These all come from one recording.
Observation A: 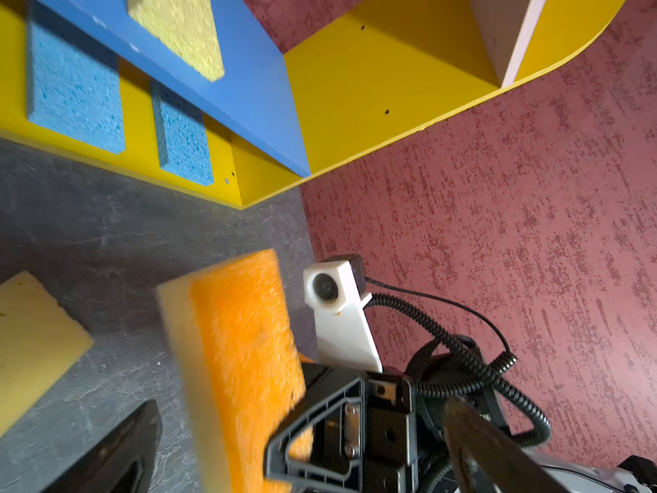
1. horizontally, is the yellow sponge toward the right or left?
left
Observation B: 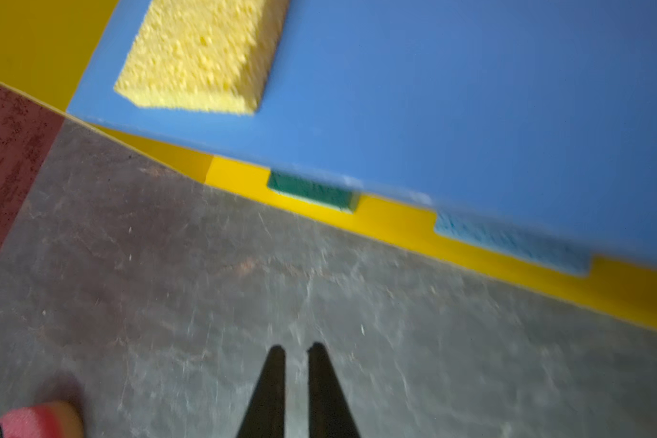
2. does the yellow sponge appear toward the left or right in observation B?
left
